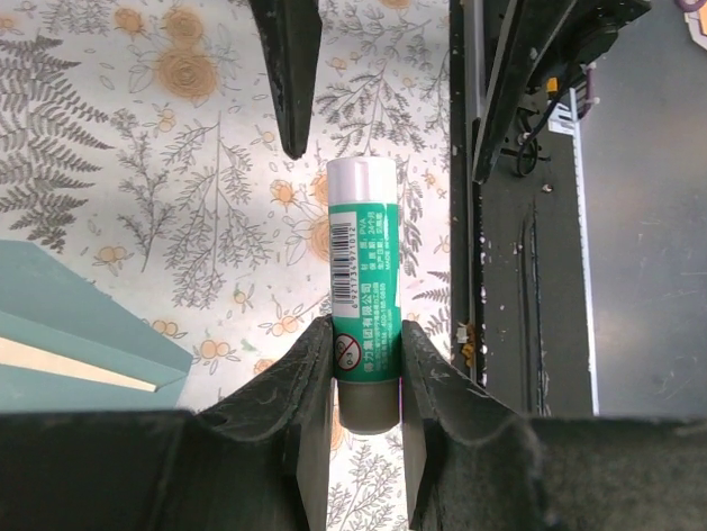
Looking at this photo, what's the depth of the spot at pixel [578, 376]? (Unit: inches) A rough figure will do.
Maybe 17 inches.

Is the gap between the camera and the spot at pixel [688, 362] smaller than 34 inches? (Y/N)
Y.

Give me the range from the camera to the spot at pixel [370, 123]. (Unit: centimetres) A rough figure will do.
43 centimetres.

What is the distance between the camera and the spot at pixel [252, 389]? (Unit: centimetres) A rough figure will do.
Looks like 9 centimetres.

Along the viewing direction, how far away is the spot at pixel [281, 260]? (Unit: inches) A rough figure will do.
That's 15 inches.

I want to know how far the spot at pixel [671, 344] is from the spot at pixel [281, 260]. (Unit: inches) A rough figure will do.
approx 17 inches

